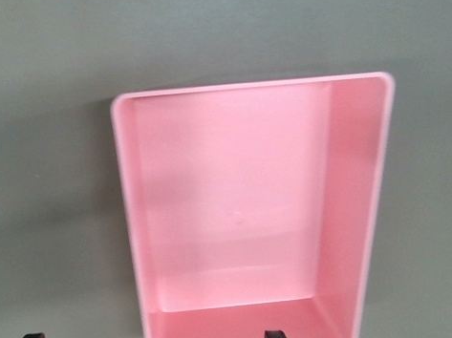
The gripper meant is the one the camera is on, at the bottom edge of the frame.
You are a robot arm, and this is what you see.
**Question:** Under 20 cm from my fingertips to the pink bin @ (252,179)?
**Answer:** no

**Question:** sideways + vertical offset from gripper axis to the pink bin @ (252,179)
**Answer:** right by 10.1 cm, then up by 5.4 cm

